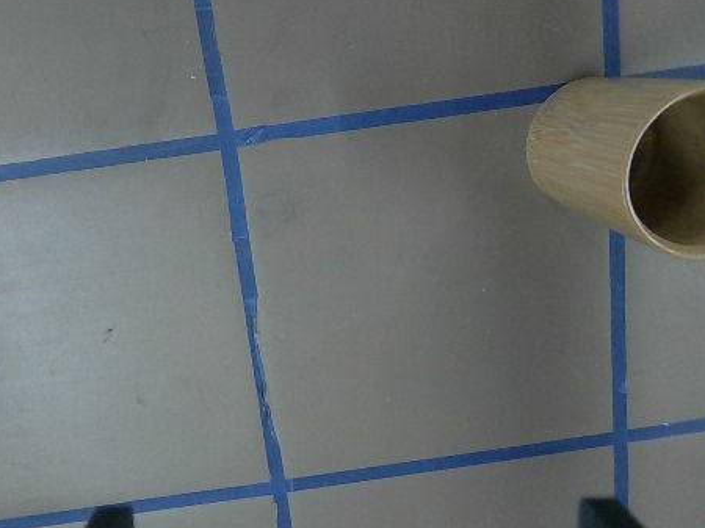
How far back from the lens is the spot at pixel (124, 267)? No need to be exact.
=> 18 inches.
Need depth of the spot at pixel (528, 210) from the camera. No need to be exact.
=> 19 inches.
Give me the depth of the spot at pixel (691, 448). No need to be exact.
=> 21 inches.
